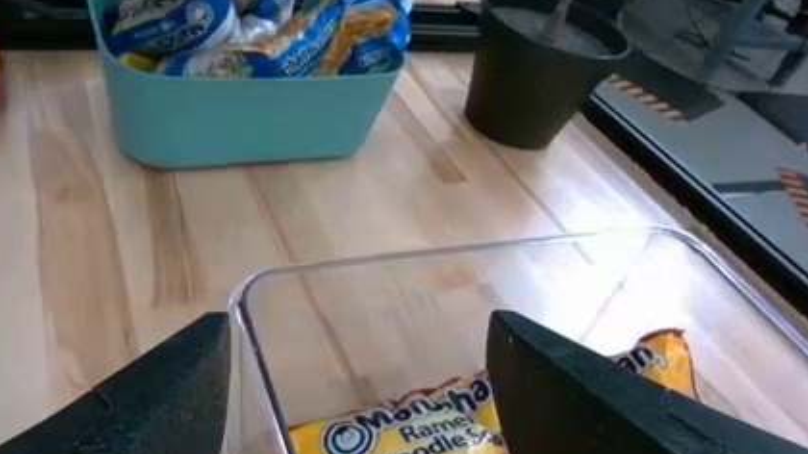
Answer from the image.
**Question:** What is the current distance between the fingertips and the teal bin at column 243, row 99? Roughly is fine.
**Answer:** approx. 30 cm

